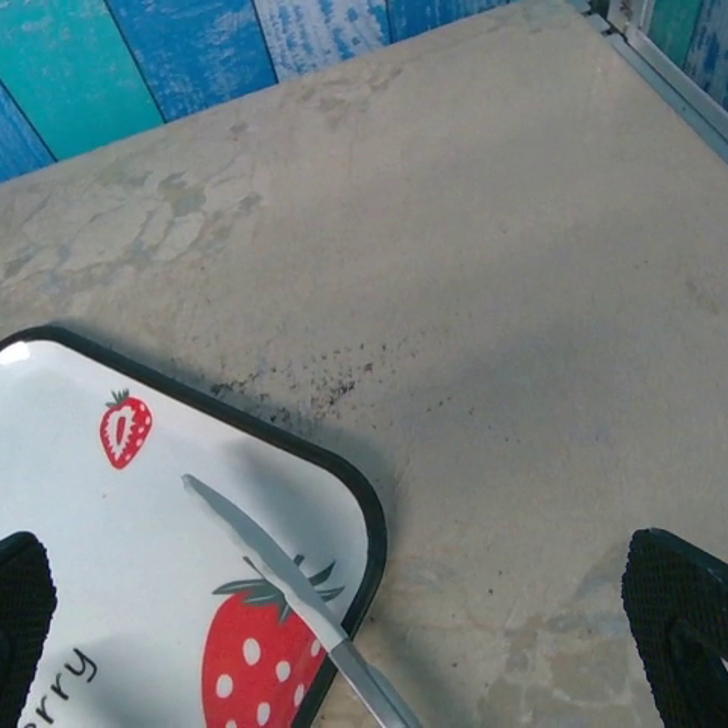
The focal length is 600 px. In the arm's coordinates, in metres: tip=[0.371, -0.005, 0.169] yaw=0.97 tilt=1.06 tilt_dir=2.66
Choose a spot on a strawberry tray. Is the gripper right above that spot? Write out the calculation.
Strawberry tray: pixel (59, 440)
Spot straight below the gripper: (427, 665)
Error right in the picture ≈ -0.186 m
Error up in the picture ≈ 0.111 m
Picture right, in the arm's axes = (cos(yaw), sin(yaw)) = (cos(0.97), sin(0.97)) = (0.565, 0.825)
Picture up, in the arm's axes = (-sin(yaw), cos(yaw)) = (-0.825, 0.565)
Move = error right × picture right + error up × picture up = -0.186 × (0.565, 0.825) + 0.111 × (-0.825, 0.565) = (-0.197, -0.091) m
Goal = tip + move = (0.371, -0.005) + (-0.197, -0.091) = (0.174, -0.096) m
Distance to move = √((-0.197)² + (-0.091)²) = 0.217 m
Lined up (within 0.02 m)? 0.217 ≥ 0.02, so no
